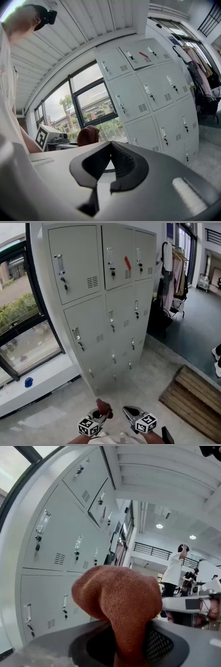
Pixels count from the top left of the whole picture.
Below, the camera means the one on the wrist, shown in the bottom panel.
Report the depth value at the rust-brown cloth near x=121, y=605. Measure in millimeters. 69 mm or so.
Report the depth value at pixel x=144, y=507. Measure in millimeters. 4201 mm or so.
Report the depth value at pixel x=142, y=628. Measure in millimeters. 58 mm or so.
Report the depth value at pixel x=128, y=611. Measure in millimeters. 65 mm or so.
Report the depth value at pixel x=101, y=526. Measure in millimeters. 841 mm or so.
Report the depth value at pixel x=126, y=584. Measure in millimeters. 79 mm or so.
